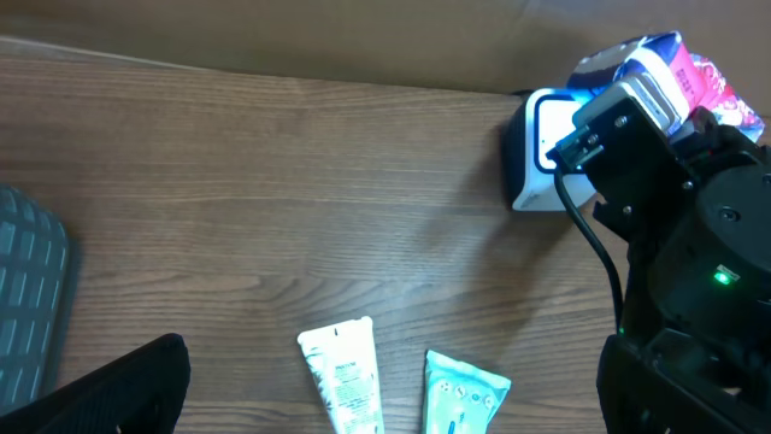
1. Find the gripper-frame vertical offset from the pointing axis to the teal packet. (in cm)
25.3 centimetres down.
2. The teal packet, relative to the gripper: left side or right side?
Right.
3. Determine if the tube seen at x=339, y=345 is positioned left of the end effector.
Yes.
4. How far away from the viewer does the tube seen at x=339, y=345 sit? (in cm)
38.4 centimetres.
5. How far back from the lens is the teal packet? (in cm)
38.8 centimetres.
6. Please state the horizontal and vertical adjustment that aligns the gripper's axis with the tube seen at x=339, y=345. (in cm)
4.6 centimetres left, 20.9 centimetres down.
